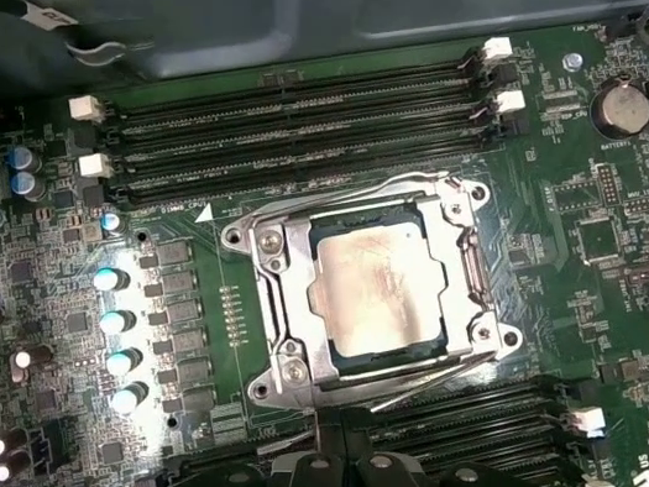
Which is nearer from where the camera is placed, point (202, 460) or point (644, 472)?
point (202, 460)

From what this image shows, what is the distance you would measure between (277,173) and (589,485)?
5.94 inches

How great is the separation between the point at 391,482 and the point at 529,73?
16.6 cm

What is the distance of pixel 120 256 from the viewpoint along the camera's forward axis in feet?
0.56

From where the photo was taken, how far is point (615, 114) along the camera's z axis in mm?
194

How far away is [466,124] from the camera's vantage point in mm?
189

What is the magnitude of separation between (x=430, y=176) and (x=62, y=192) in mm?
134

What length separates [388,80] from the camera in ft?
0.62

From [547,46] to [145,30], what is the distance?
156 mm

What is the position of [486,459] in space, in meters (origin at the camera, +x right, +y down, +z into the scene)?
(0.058, 0.077, 0.177)

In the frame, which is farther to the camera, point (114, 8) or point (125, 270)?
point (125, 270)

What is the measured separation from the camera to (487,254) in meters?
0.19

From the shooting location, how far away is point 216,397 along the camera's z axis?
17.1cm

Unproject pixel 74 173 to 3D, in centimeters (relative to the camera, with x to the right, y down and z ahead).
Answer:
(-9.0, -2.5, 17.3)

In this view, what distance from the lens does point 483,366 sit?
0.600 ft

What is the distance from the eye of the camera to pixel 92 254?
171 millimetres

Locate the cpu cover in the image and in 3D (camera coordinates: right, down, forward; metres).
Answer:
(288,309), at (-0.013, 0.023, 0.172)
